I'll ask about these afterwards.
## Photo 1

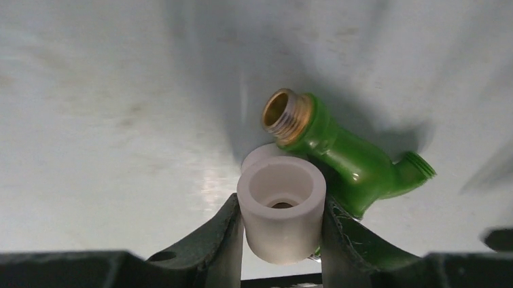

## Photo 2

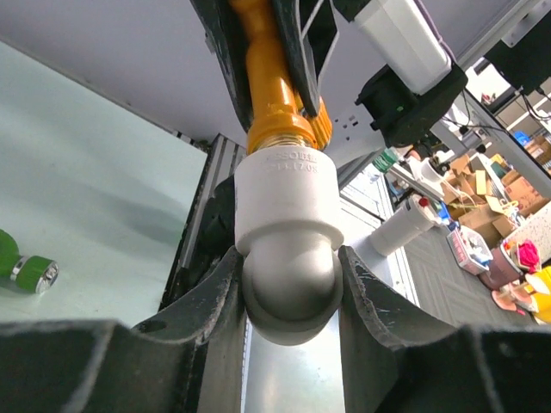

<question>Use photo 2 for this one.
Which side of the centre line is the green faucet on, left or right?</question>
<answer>Left</answer>
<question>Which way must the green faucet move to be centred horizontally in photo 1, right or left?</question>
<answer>Left</answer>
